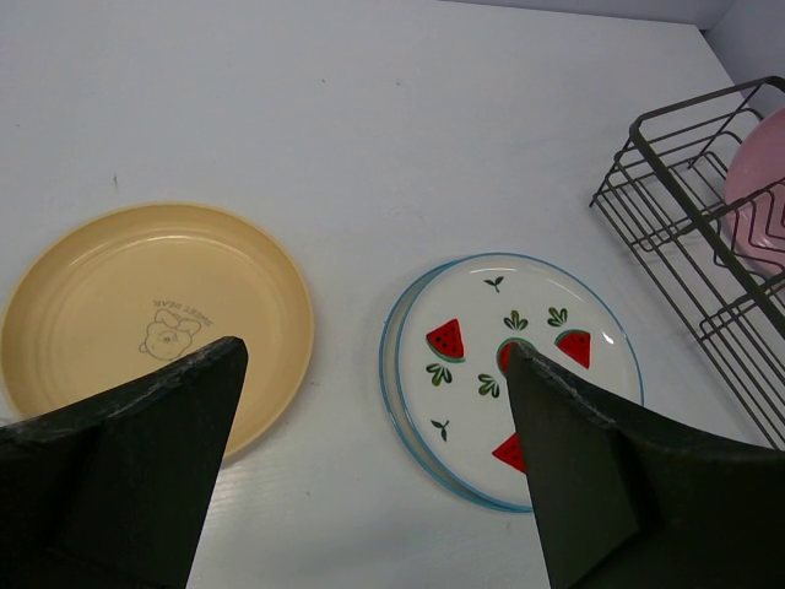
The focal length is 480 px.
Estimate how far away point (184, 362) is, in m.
0.119
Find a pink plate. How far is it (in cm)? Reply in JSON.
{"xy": [756, 226], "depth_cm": 51.5}
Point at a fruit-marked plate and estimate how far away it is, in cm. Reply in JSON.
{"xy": [492, 301], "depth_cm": 40.3}
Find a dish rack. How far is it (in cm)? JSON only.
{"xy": [707, 279], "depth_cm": 49.7}
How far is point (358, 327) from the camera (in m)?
0.384
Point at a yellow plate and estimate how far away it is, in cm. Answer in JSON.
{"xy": [149, 282], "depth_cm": 35.2}
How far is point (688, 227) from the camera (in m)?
0.490
